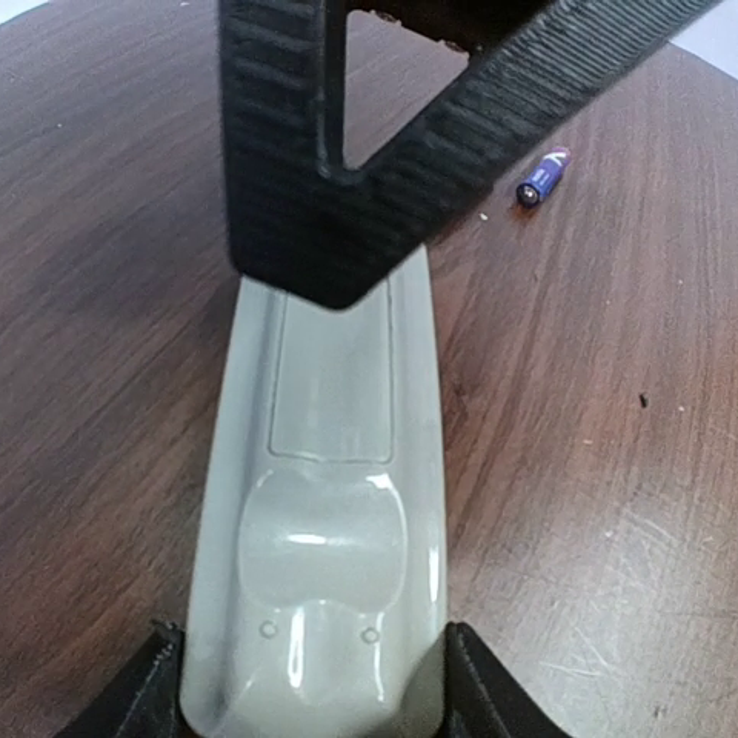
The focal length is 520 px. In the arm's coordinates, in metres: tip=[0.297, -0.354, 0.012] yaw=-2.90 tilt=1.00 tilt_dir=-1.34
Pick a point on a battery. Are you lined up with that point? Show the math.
Battery: pixel (537, 185)
Spot straight below the gripper: (311, 652)
Gap right in the image ≈ 0.084 m
Gap up in the image ≈ 0.150 m
Image right, in the arm's axes = (cos(yaw), sin(yaw)) = (cos(-2.90), sin(-2.90)) = (-0.971, -0.239)
Image up, in the arm's axes = (-sin(yaw), cos(yaw)) = (0.239, -0.971)
Move = gap right × image right + gap up × image up = 0.084 × (-0.971, -0.239) + 0.150 × (0.239, -0.971) = (-0.046, -0.166) m
New position = tip + move = (0.297, -0.354) + (-0.046, -0.166) = (0.251, -0.520) m
Length of the move = √((-0.046)² + (-0.166)²) = 0.172 m
Lined up (within 0.02 m)? 0.172 ≥ 0.02, so no
